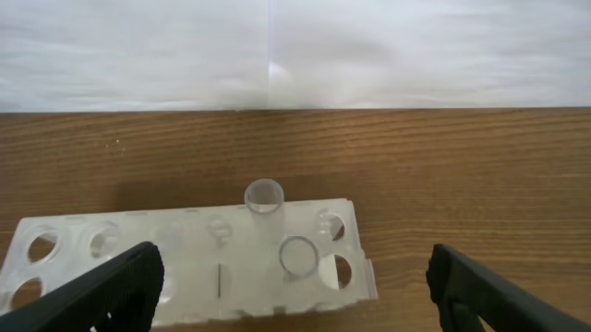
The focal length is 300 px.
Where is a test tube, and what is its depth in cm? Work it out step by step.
Position in the image: (271, 227)
Opposite edges: (249, 211), (283, 211)
Apparent size = 283 - 249 = 34 px
True size ≈ 1.9 cm
Depth = focal length × true size / apparent size = 300 × 1.9 / 34 = 16.8 cm
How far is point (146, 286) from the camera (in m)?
0.09
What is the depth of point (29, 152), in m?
0.28
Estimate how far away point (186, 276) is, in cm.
15.7
